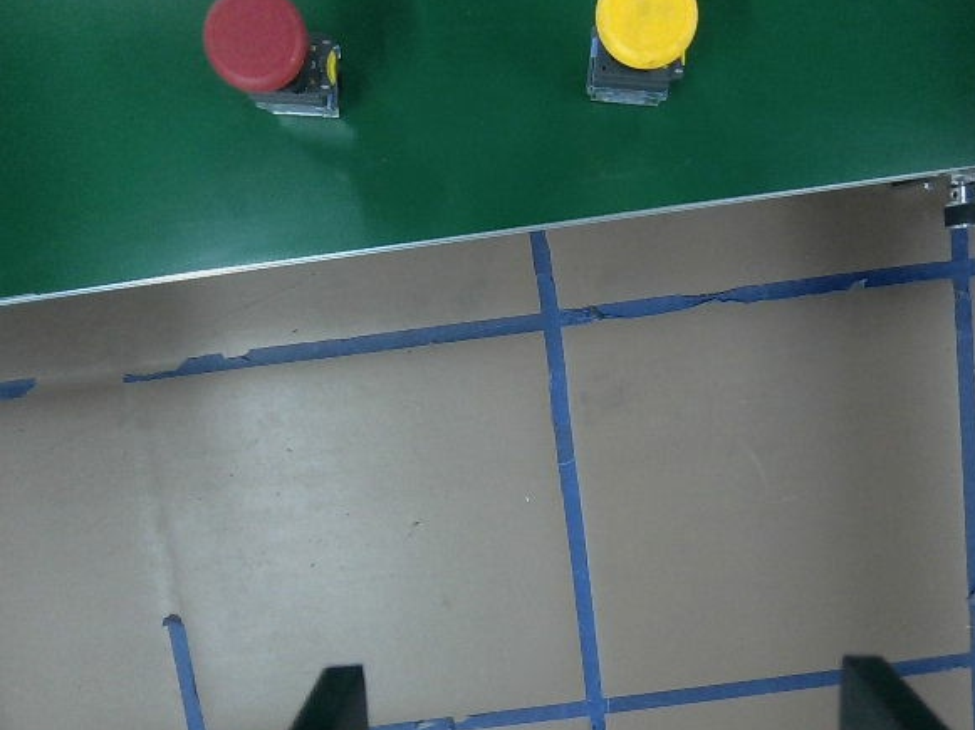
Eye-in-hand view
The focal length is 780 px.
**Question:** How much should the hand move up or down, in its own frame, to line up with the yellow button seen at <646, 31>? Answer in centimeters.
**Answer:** The gripper should go 18.9 cm up.

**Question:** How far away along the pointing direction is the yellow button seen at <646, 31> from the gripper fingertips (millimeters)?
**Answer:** Approx. 184 mm.

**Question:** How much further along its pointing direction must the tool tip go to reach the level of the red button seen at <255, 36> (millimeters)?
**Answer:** The red button seen at <255, 36>: 178 mm.

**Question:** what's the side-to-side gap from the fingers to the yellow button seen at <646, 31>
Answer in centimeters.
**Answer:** 3.2 cm right, roughly.

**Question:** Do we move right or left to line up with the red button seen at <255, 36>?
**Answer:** Should be left.

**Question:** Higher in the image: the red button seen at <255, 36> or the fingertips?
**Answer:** The red button seen at <255, 36> is higher in the image.

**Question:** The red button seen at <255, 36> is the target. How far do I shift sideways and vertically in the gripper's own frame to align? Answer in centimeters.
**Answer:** Move 12.8 cm left and 18.6 cm up.

